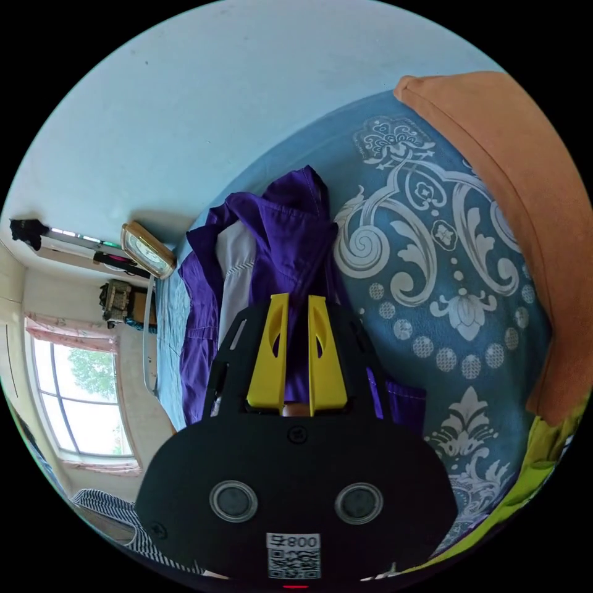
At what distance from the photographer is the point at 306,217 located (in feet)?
0.67

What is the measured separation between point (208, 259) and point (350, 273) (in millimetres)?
309

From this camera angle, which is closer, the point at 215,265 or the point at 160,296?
the point at 215,265

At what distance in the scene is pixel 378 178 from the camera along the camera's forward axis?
7.14 inches

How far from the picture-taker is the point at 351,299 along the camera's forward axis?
7.45 inches

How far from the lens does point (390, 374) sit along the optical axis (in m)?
0.15

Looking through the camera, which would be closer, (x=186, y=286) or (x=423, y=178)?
(x=423, y=178)

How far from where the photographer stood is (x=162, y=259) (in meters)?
0.72

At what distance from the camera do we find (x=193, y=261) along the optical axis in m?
0.45

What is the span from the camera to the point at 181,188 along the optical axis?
483 millimetres

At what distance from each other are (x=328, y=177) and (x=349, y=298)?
0.635 feet

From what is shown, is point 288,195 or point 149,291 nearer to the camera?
point 288,195

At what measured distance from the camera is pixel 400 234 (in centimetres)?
16.2

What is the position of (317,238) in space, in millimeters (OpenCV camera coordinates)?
(22, -76, 206)

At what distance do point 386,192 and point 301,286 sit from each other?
0.527 ft

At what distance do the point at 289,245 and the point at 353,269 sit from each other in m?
0.08

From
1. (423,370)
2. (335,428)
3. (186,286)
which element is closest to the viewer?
(335,428)

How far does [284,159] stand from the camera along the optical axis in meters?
0.31

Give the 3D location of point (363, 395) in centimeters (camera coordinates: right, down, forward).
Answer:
(2.6, 3.8, 6.1)

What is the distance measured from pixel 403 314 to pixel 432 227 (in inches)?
3.88

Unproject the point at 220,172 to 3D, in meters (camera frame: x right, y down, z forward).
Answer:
(-0.257, -0.418, 0.444)

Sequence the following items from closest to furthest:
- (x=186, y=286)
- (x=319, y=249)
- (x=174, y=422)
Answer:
(x=319, y=249)
(x=186, y=286)
(x=174, y=422)

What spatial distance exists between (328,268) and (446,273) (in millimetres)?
131
